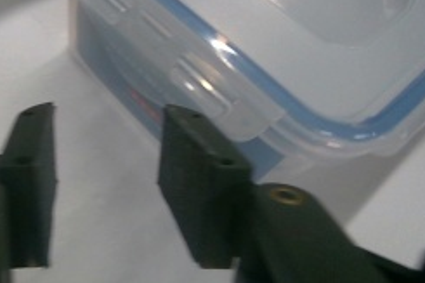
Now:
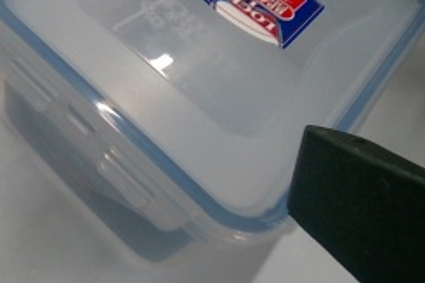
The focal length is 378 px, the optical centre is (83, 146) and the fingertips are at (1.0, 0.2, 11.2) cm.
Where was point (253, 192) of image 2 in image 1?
[352, 100]
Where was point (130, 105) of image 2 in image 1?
[209, 9]
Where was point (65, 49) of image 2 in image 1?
out of view
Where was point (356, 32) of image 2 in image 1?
out of view
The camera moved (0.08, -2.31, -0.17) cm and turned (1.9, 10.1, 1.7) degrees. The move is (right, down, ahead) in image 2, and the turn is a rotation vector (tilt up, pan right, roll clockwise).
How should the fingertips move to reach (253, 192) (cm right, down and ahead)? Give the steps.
In image 1: (352, 100)
Lens distortion: small
Corrected for the turn = (352, 100) rotated by (-1.9, -10.1, -1.7) degrees = (260, 110)
Shift in y = 110 - 192 = -82 px
Pixels from centre = 110 - 146 = -36 px
Depth = (focal length · move down - pixels from centre · move ahead) / shift = (378 · (-2.31) - (-36) · (-0.17)) / (-82) = (-873.18 - 6.12) / (-82) = -879.3 / (-82) = 10.7 cm
Right of the camera = (x - centre x) · depth / focal length = (253 - 83) · 10.7 / 378 = 4.8 cm
Down from the camera = (y - centre y) · depth / focal length = (192 - 146) · 10.7 / 378 = 1.3 cm
Offset = (right, down, depth) - fingertips = (4.8, 1.3, 10.7) - (1.0, 0.2, 11.2) = (3.8, 1.1, -0.5) cm
Is that point where the fingertips would close? maybe
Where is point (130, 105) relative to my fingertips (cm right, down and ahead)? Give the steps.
In image 1: (209, 9)
Lens distortion: small
Corrected for the turn = (209, 9) rotated by (-1.9, -10.1, -1.7) degrees = (134, 26)
Shift in y = 26 - 105 = -79 px
Pixels from centre = 26 - 146 = -120 px
Depth = (focal length · move down - pixels from centre · move ahead) / shift = (378 · (-2.31) - (-120) · (-0.17)) / (-79) = (-873.18 - 20.4) / (-79) = -893.58 / (-79) = 11.3 cm
Right of the camera = (x - centre x) · depth / focal length = (130 - 83) · 11.3 / 378 = 1.4 cm
Down from the camera = (y - centre y) · depth / focal length = (105 - 146) · 11.3 / 378 = -1.2 cm
Offset = (right, down, depth) - fingertips = (1.4, -1.2, 11.3) - (1.0, 0.2, 11.2) = (0.4, -1.4, 0.1) cm
Is that point where the fingertips would close? maybe
